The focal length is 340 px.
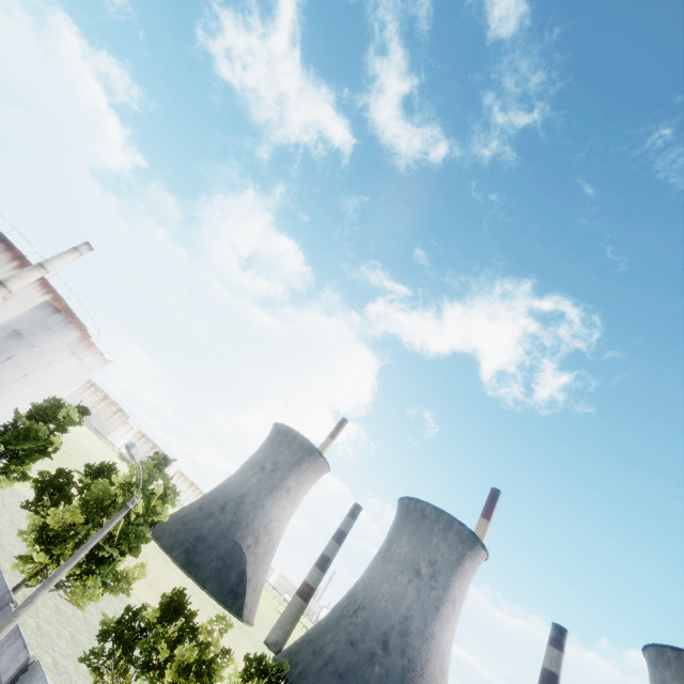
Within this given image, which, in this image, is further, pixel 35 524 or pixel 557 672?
pixel 557 672

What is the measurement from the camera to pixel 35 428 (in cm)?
2430

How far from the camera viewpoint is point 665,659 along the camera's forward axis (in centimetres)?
6284

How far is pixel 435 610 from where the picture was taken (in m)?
71.4

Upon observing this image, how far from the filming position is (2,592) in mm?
13961

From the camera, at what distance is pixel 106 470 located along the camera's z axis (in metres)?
23.7

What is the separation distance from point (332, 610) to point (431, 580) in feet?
75.1

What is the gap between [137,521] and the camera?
1767 cm

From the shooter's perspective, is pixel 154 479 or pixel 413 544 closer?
pixel 154 479

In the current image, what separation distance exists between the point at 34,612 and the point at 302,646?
65120mm

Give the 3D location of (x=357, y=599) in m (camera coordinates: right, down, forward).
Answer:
(3.38, 55.99, 74.50)

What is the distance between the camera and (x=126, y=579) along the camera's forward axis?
1764cm

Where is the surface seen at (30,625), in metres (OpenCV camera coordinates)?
(-19.13, 17.42, 21.00)

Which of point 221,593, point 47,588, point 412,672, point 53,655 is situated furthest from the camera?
point 221,593

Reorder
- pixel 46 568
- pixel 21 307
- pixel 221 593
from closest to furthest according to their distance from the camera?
pixel 46 568, pixel 21 307, pixel 221 593

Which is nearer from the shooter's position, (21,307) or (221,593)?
(21,307)

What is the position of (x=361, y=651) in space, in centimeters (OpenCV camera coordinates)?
(374, 5847, 6462)

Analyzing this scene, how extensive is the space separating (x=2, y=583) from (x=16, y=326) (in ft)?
157

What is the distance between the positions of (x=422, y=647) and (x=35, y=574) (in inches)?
3023

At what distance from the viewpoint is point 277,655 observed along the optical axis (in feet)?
240

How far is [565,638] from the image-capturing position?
70.7m

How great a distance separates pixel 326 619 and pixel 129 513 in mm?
76091

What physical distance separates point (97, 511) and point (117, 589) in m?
3.97
